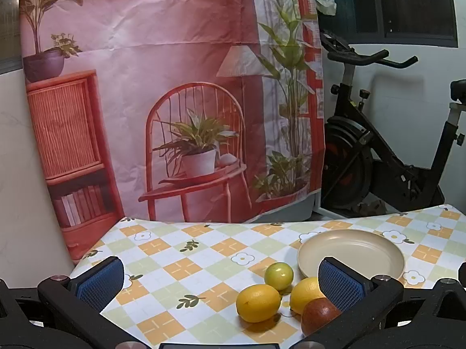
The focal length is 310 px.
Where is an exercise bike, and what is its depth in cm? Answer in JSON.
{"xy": [353, 173], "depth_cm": 148.7}
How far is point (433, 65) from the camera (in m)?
1.17
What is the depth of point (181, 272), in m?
0.55
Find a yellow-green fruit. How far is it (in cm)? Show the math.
Location: (256, 303)
Edges: (236, 309), (280, 296)
Apparent size = sqrt((280 - 236)**2 + (309 - 296)**2) = 46 px
Real size ~ 6.3 cm
Depth = focal length * real size / apparent size = 310 * 6.3 / 46 = 42.5 cm
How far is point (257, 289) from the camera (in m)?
0.41
